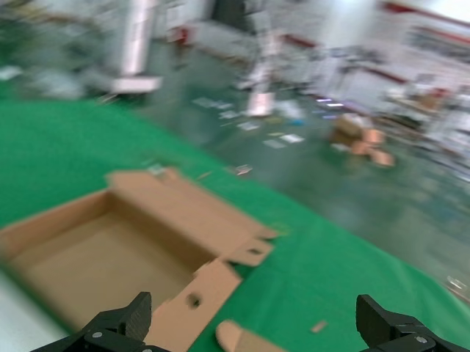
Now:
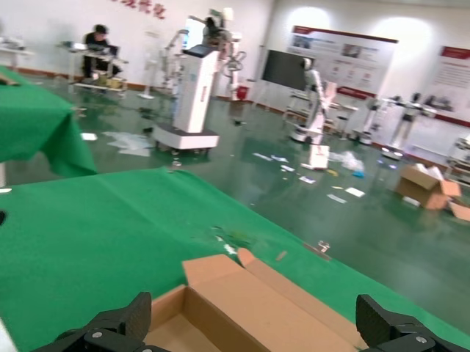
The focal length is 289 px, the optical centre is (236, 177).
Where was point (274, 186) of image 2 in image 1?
[214, 132]
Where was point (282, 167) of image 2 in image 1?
[221, 114]
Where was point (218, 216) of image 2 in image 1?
[145, 144]
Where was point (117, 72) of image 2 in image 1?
[31, 1]
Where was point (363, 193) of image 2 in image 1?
[299, 140]
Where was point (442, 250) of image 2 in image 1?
[359, 188]
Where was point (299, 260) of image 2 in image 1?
[218, 179]
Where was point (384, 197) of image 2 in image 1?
[318, 144]
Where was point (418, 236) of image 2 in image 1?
[341, 177]
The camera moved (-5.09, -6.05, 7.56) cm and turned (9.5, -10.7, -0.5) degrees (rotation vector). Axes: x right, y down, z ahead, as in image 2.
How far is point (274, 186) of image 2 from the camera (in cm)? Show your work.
In image 1: (214, 132)
Lens distortion: small
With the camera's turn undone = (214, 132) rotated by (-9.5, 10.7, 0.5) degrees = (268, 180)
Shift in x = 268 − 274 = -6 px, too small to triangulate
Depth by eye ≈ 308.8 cm
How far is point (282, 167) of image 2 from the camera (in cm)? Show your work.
In image 1: (221, 114)
Lens distortion: small
With the camera's turn undone = (221, 114) rotated by (-9.5, 10.7, 0.5) degrees = (275, 163)
Shift in x = 275 − 282 = -7 px, too small to triangulate
Depth by eye ≈ 369.9 cm
